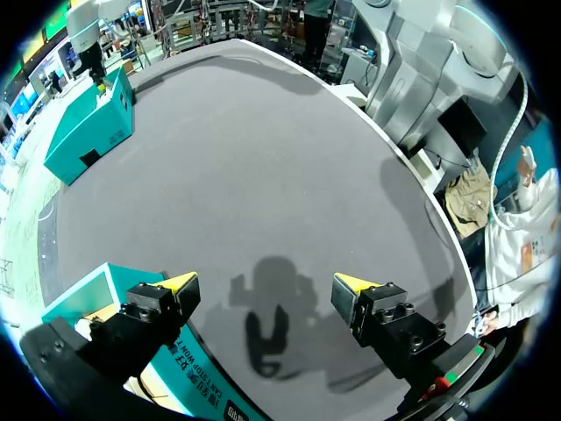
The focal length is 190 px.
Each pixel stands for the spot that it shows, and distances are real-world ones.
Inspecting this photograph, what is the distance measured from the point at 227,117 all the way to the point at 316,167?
253mm

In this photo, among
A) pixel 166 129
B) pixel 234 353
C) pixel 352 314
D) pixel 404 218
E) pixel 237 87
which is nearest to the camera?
pixel 352 314

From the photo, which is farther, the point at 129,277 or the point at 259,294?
the point at 259,294

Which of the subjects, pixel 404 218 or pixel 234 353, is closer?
pixel 234 353

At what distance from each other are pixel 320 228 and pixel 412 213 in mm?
249

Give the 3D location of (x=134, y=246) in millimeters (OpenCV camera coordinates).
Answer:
(-266, 68, 275)

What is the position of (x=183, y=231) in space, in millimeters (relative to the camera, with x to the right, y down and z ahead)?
(-159, 38, 297)

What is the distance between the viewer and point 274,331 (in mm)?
248

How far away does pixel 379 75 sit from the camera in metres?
0.562

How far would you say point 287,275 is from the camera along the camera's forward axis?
11.19 inches

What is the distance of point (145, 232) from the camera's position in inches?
11.30

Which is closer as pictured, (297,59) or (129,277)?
(129,277)

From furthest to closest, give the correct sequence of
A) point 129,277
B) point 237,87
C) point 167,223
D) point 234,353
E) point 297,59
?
point 297,59 > point 237,87 > point 167,223 > point 234,353 > point 129,277

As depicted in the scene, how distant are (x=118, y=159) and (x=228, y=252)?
0.392m

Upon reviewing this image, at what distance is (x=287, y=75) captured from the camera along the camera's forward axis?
521 mm

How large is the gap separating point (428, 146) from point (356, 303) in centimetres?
119.7

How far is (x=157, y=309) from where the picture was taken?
0.199ft

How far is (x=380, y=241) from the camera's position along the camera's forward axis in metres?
0.319

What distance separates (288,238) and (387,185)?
270mm

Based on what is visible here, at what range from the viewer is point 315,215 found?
1.078 ft

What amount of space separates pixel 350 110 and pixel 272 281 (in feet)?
1.672

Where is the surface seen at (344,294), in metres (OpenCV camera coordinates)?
(0.041, 0.049, 0.094)

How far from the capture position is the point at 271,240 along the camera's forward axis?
0.305 m
